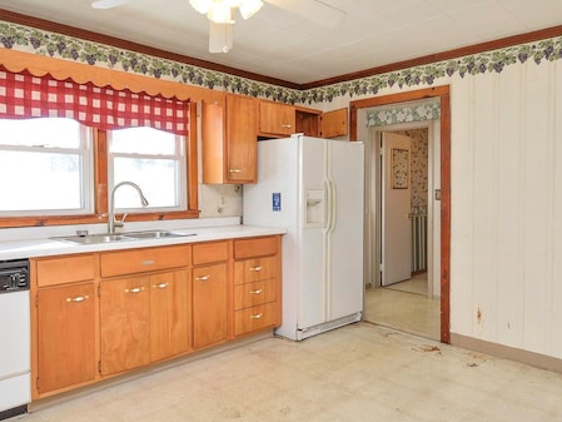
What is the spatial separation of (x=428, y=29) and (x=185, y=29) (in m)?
1.75

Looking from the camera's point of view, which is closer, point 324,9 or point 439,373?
point 324,9

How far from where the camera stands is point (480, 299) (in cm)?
361

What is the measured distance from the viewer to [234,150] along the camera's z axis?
383 cm

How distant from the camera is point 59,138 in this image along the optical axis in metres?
3.16

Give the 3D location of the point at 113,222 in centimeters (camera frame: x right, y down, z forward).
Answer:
(-125, 8, 327)

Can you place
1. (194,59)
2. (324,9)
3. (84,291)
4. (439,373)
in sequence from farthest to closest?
1. (194,59)
2. (439,373)
3. (84,291)
4. (324,9)

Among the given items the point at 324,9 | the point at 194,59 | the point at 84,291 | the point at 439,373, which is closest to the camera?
the point at 324,9

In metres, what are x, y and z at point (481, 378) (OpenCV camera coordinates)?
(1.35, 1.13, 3.09)

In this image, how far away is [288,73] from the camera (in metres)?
4.41

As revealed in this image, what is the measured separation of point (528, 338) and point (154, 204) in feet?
10.1

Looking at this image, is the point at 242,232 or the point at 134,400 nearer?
the point at 134,400

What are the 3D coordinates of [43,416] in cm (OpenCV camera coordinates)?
(-134, 115, 249)

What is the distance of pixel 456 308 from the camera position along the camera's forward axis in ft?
12.3

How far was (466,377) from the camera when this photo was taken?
10.2 feet

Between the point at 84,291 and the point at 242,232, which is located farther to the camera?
the point at 242,232

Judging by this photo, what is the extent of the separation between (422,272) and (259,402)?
4534 millimetres

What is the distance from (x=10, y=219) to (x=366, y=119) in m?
3.29

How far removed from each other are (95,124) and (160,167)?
2.31 ft

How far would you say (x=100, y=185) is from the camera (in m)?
3.33

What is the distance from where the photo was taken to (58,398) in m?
2.63

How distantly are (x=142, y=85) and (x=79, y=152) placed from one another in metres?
0.69

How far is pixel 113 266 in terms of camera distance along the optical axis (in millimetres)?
2768
